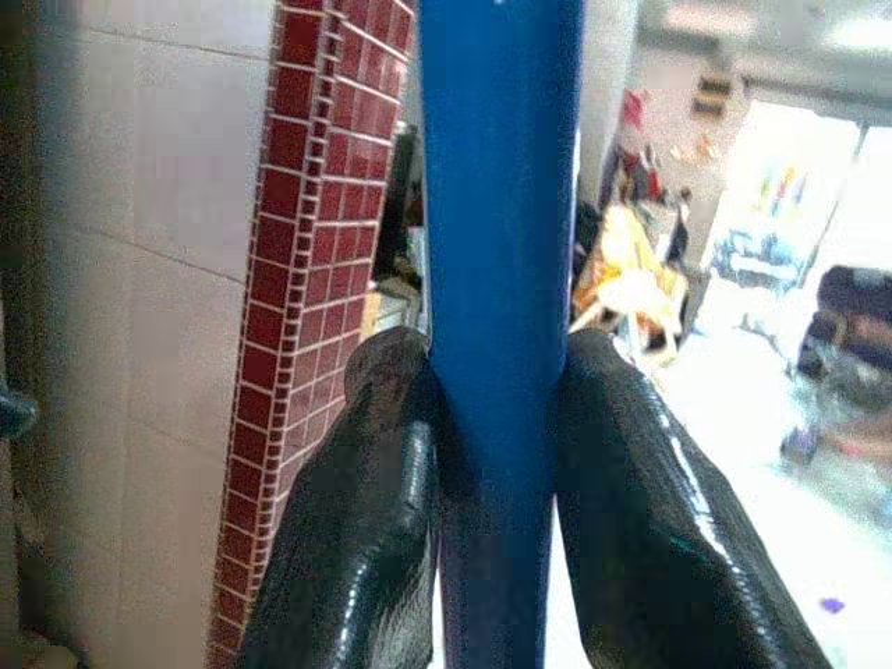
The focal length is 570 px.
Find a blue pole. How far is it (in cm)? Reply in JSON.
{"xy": [499, 59], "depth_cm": 6.4}
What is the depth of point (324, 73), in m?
0.562
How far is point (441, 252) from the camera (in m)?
0.074
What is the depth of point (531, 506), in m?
0.086
